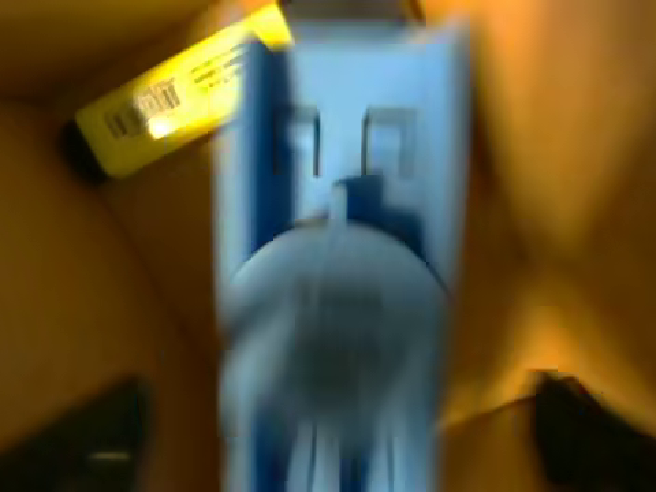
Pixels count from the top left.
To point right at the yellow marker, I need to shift 5.5 centimeters left and 5.2 centimeters up.
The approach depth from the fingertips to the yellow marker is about 8.2 centimeters.
